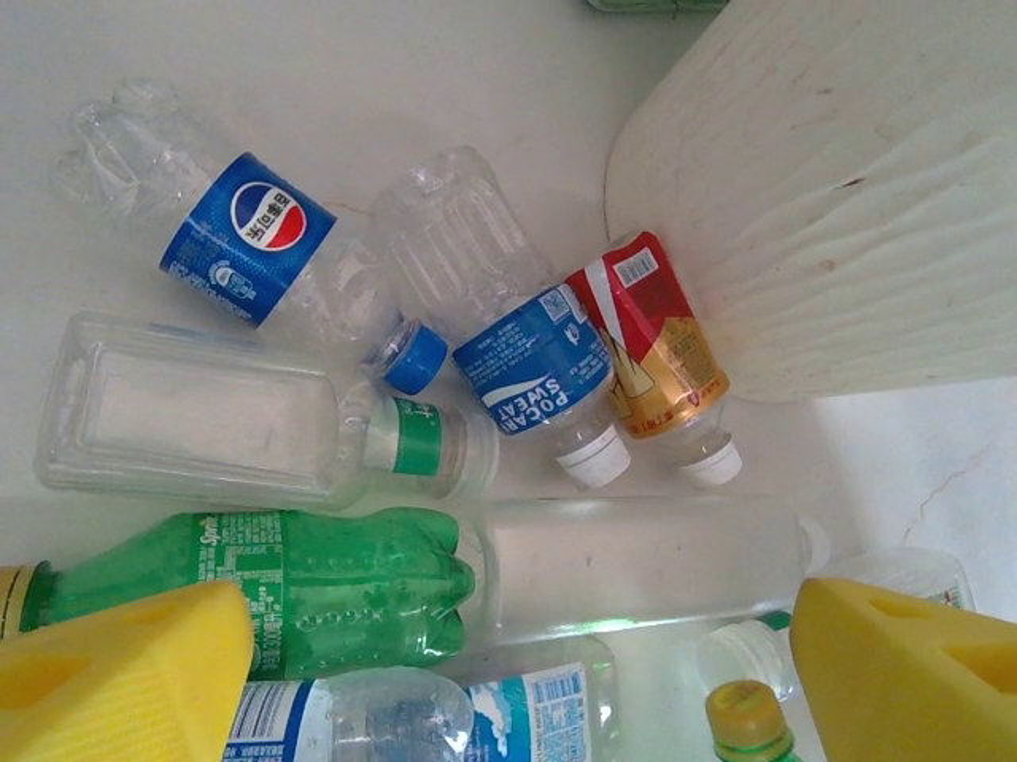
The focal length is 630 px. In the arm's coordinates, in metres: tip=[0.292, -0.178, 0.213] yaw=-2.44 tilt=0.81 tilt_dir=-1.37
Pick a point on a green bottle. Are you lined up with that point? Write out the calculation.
Green bottle: pixel (302, 588)
Going straight down, the gripper lands at: (338, 569)
Gap right in the image ≈ -0.012 m
Gap up in the image ≈ -0.005 m
Image right, in the arm's axes = (cos(yaw), sin(yaw)) = (cos(-2.44), sin(-2.44)) = (-0.764, -0.645)
Image up, in the arm's axes = (-sin(yaw), cos(yaw)) = (0.645, -0.764)
Move = gap right × image right + gap up × image up = -0.012 × (-0.764, -0.645) + (-0.005) × (0.645, -0.764) = (0.006, 0.012) m
Target = tip + move = (0.292, -0.178) + (0.006, 0.012) = (0.298, -0.166) m
Length of the move = √(0.006² + 0.012²) = 0.013 m
Lined up (within 0.02 m)? 0.013 < 0.02, so yes
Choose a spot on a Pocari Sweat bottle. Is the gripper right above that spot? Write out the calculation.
Pocari Sweat bottle: pixel (509, 342)
Going straight down, the gripper lands at: (338, 569)
Gap right in the image ≈ 0.064 m
Gap up in the image ≈ 0.090 m
Image right, in the arm's axes = (cos(yaw), sin(yaw)) = (cos(-2.44), sin(-2.44)) = (-0.764, -0.645)
Image up, in the arm's axes = (-sin(yaw), cos(yaw)) = (0.645, -0.764)
Move = gap right × image right + gap up × image up = 0.064 × (-0.764, -0.645) + 0.090 × (0.645, -0.764) = (0.009, -0.110) m
Target = tip + move = (0.292, -0.178) + (0.009, -0.110) = (0.301, -0.288) m
Length of the move = √(0.009² + (-0.110)²) = 0.110 m
Lined up (within 0.02 m)? 0.110 ≥ 0.02, so no
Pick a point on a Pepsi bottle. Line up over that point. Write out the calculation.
Pepsi bottle: pixel (247, 223)
Going straight down, the gripper lands at: (338, 569)
Gap right in the image ≈ -0.040 m
Gap up in the image ≈ 0.122 m
Image right, in the arm's axes = (cos(yaw), sin(yaw)) = (cos(-2.44), sin(-2.44)) = (-0.764, -0.645)
Image up, in the arm's axes = (-sin(yaw), cos(yaw)) = (0.645, -0.764)
Move = gap right × image right + gap up × image up = -0.040 × (-0.764, -0.645) + 0.122 × (0.645, -0.764) = (0.109, -0.067) m
Target = tip + move = (0.292, -0.178) + (0.109, -0.067) = (0.401, -0.245) m
Length of the move = √(0.109² + (-0.067)²) = 0.128 m
Lined up before moving (within 0.02 m)? 0.128 ≥ 0.02, so no
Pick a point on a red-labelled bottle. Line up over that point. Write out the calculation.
Red-labelled bottle: pixel (660, 342)
Going straight down, the gripper lands at: (338, 569)
Gap right in the image ≈ 0.142 m
Gap up in the image ≈ 0.100 m
Image right, in the arm's axes = (cos(yaw), sin(yaw)) = (cos(-2.44), sin(-2.44)) = (-0.764, -0.645)
Image up, in the arm's axes = (-sin(yaw), cos(yaw)) = (0.645, -0.764)
Move = gap right × image right + gap up × image up = 0.142 × (-0.764, -0.645) + 0.100 × (0.645, -0.764) = (-0.044, -0.168) m
Target = tip + move = (0.292, -0.178) + (-0.044, -0.168) = (0.248, -0.346) m
Length of the move = √((-0.044)² + (-0.168)²) = 0.174 m
Lined up before moving (within 0.02 m)? 0.174 ≥ 0.02, so no
